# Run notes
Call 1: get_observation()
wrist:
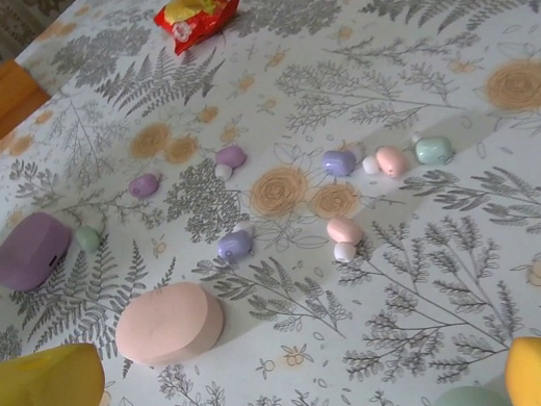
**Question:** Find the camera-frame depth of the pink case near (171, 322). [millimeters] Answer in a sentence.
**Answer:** The estimated depth of the pink case near (171, 322) from the camera is 219 mm.

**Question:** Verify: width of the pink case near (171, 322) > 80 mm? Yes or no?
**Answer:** no

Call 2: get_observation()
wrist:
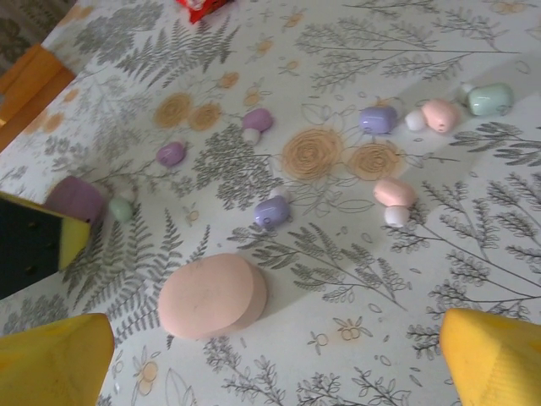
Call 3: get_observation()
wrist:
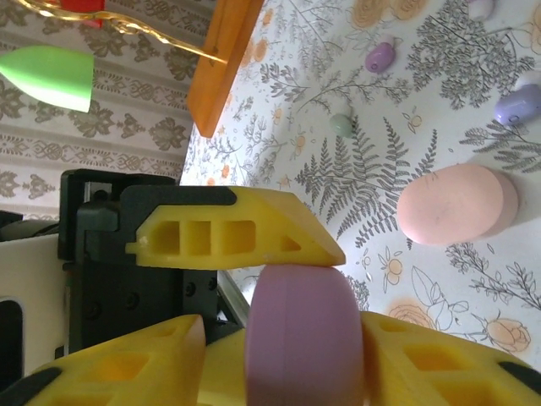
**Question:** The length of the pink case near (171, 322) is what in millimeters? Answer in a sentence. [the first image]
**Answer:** Judging from the image, the pink case near (171, 322) is about 61 mm long.

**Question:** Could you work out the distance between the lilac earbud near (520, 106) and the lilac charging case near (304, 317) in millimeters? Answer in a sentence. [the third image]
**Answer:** The real-world distance between the lilac earbud near (520, 106) and the lilac charging case near (304, 317) is approximately 161 mm.

